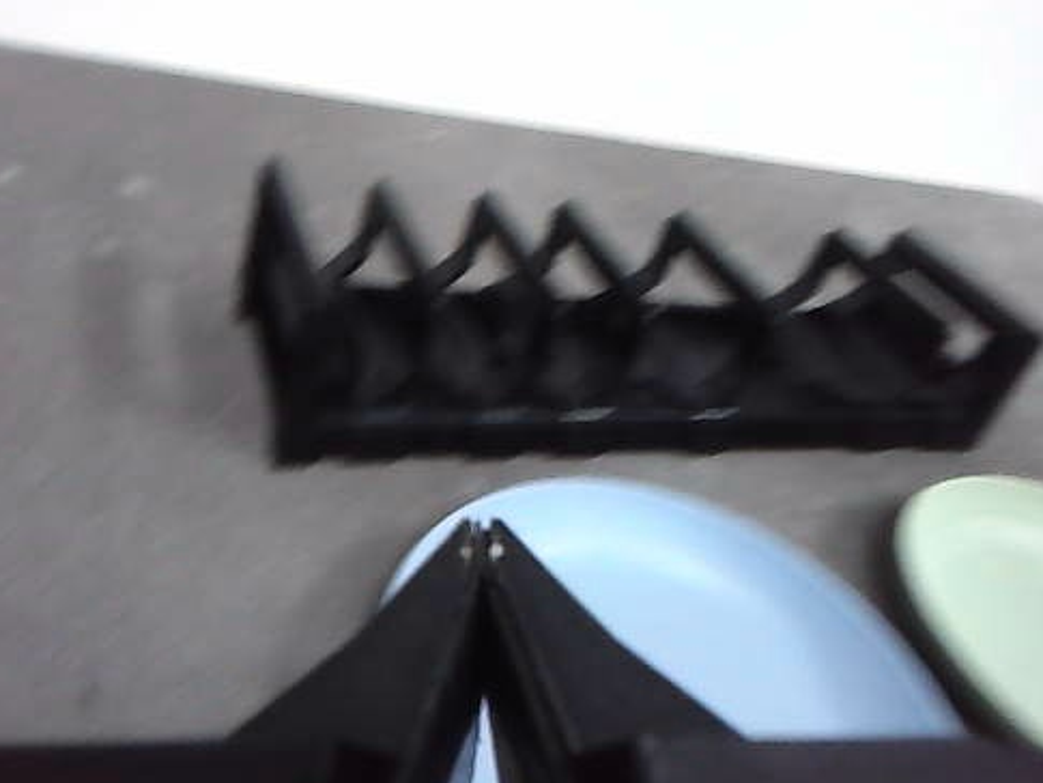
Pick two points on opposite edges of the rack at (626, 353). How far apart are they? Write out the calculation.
Real size ≈ 40.9 cm
Edges: (238, 308), (1009, 397)
Size in pixels = √((1009 − 238)² + (397 − 308)²) = 776 px
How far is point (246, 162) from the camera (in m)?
0.614
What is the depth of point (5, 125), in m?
0.567
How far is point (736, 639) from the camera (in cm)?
37.4
